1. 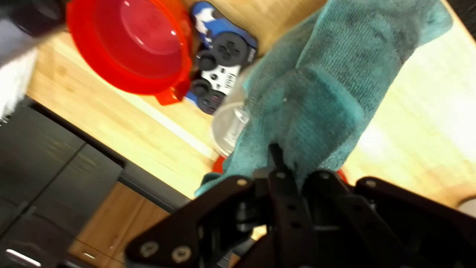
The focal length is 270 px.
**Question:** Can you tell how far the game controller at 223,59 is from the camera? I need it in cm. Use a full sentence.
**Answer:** The game controller at 223,59 is at a depth of 32.9 cm.

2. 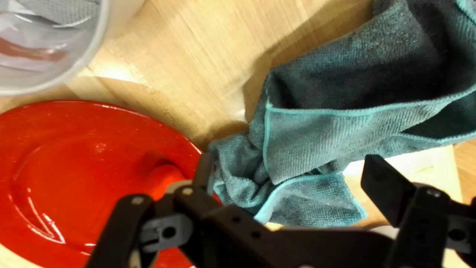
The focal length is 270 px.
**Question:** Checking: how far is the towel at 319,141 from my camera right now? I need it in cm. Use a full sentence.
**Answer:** The range from the camera to the towel at 319,141 is 19.2 cm.

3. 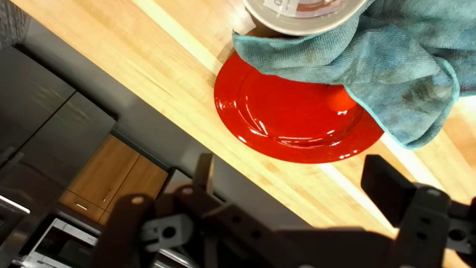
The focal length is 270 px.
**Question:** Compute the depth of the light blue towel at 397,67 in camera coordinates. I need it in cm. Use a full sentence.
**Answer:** Measured from the camera, the light blue towel at 397,67 is 27.8 cm away.

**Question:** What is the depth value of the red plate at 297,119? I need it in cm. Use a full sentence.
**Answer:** The estimated depth of the red plate at 297,119 from the camera is 45.0 cm.

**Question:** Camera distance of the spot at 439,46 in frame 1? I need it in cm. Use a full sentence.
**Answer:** From the look of it, the spot at 439,46 in frame 1 is 30.8 cm from the camera.

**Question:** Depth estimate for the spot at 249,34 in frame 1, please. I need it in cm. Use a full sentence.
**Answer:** The range from the camera to the spot at 249,34 in frame 1 is 32.7 cm.

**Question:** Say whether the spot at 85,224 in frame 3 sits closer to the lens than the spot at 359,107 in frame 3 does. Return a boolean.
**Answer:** false

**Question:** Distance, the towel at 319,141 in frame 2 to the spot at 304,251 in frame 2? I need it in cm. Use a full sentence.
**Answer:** The spot at 304,251 in frame 2 lies at a distance from the towel at 319,141 in frame 2 of about 12.7 cm.

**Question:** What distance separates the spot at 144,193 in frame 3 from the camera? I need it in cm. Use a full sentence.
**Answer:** The picture puts the spot at 144,193 in frame 3 at a depth of 255.5 cm.

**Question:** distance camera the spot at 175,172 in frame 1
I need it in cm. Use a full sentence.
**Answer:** In camera coordinates, the spot at 175,172 in frame 1 has a depth of 61.5 cm.

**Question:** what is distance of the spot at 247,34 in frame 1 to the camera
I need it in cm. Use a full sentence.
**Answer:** The z-distance from the camera to the spot at 247,34 in frame 1 is 32.2 cm.

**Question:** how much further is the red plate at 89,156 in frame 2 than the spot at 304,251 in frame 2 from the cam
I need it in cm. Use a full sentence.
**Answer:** From the camera, the red plate at 89,156 in frame 2 is more distant than the spot at 304,251 in frame 2 by 19.7 cm.

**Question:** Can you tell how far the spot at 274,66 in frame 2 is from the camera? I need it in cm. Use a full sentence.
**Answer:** Measured from the camera, the spot at 274,66 in frame 2 is 23.4 cm away.

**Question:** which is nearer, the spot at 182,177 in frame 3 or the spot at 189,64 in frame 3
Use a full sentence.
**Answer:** From the camera's viewpoint, the closer of the spot at 182,177 in frame 3 and the spot at 189,64 in frame 3 is the spot at 189,64 in frame 3.

